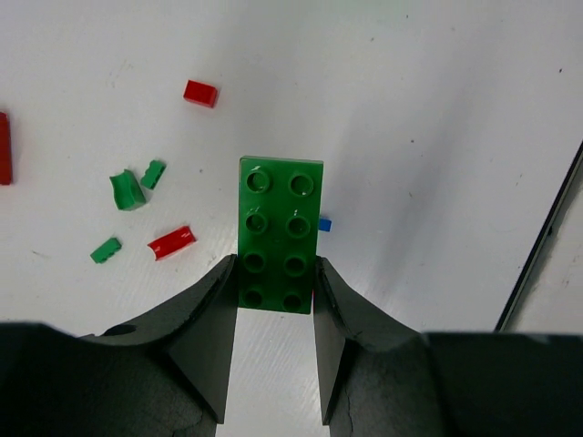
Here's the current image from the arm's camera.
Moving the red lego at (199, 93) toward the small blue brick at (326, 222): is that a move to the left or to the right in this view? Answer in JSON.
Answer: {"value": "right"}
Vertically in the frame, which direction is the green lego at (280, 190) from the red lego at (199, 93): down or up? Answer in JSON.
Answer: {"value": "down"}
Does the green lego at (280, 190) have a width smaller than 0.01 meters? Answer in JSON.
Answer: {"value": false}
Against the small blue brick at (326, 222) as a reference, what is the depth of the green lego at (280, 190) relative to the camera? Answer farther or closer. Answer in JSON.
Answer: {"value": "closer"}
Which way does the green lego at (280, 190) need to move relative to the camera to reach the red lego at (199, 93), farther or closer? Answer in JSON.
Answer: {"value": "farther"}
